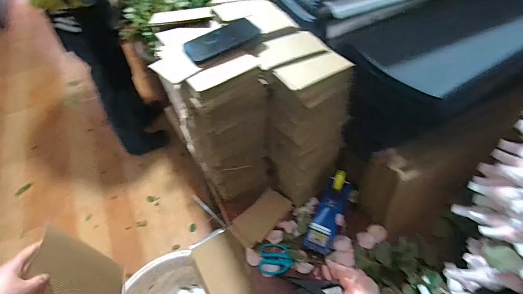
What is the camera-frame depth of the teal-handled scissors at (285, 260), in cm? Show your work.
Opposite edges: (257, 265), (314, 265)
Physical size across the line of sight: about 13.8 cm
Size in pixels = 314 - 257 = 57 px
Focal length: about 300 px
Depth = focal length * physical size / size in pixels = 300 * 13.8 / 57 = 72.6 cm
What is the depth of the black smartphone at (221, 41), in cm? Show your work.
Opposite edges: (187, 57), (256, 26)
Physical size across the line of sight: about 15.8 cm
Size in pixels = sqrt((256 - 187)^2 + (57 - 26)^2) = 76 px
Depth = focal length * physical size / size in pixels = 300 * 15.8 / 76 = 62.4 cm
